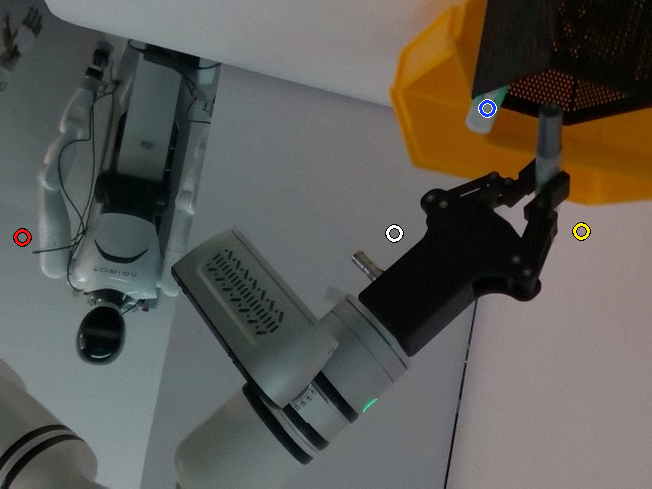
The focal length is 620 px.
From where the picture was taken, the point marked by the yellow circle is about 0.693 m away.
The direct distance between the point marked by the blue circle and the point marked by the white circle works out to 0.488 m.
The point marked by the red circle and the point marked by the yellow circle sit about 2.433 m from each other.
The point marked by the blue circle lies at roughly 0.355 m from the camera.
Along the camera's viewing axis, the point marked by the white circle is 0.839 m out.
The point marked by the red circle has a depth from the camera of 2.572 m.
